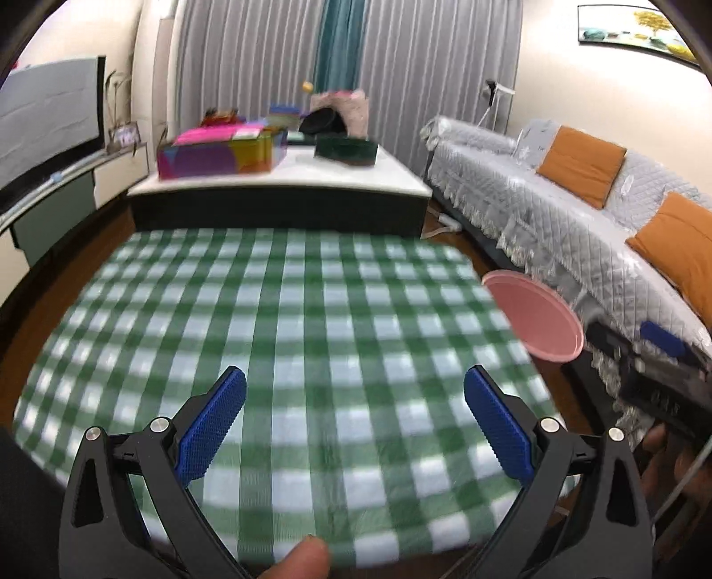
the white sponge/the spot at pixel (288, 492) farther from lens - white sponge not visible
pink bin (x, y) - (534, 316)
